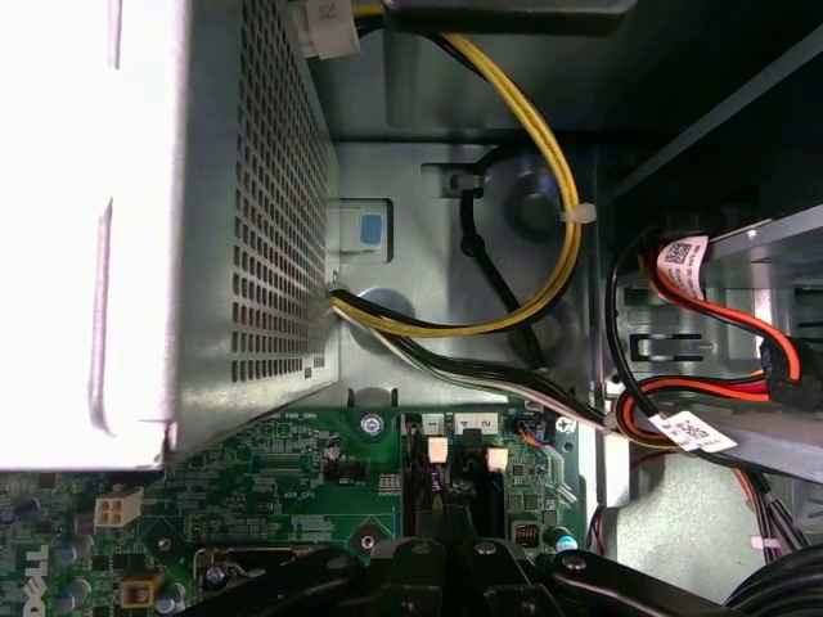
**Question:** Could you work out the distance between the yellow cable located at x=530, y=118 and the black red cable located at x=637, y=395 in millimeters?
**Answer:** 78

